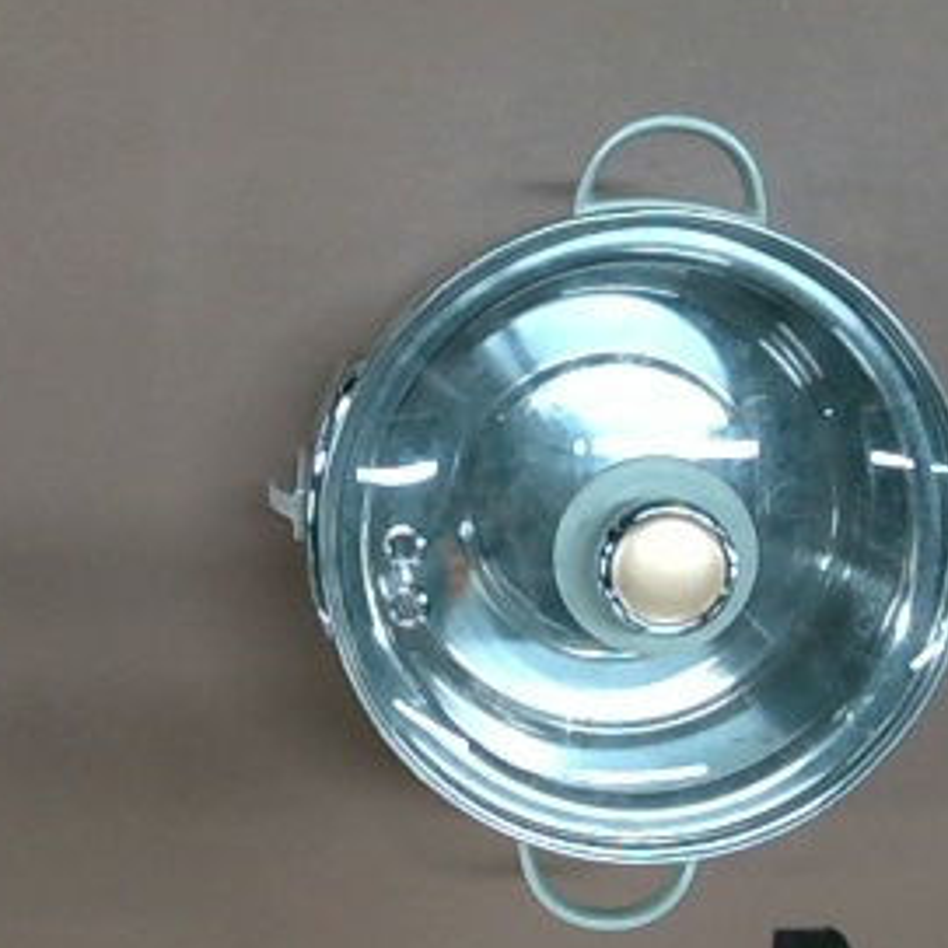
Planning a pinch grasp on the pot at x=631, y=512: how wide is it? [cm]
26.4 centimetres.
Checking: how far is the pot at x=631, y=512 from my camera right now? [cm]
48.9 centimetres.
